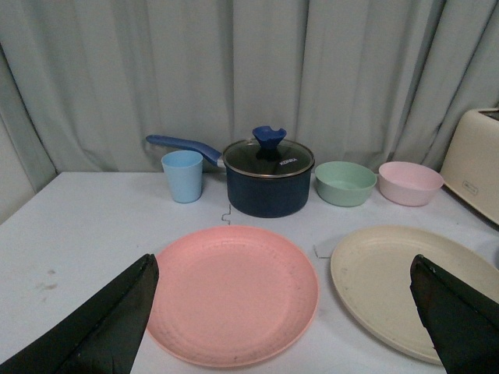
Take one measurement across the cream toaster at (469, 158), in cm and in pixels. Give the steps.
True span ≈ 18.1 cm
Edges: (469, 111), (469, 204)
Apparent span = 204 − 111 = 93 px
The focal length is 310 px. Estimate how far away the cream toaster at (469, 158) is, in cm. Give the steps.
Depth = focal length × true span / apparent span = 310 × 18.1 / 93 = 60.3 cm
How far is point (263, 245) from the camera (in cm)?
48.8
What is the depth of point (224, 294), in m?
0.411
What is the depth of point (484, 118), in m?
0.564
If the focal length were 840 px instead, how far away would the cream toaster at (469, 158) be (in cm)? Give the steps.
Depth = focal length × true span / apparent span = 840 × 18.1 / 93 = 163.5 cm
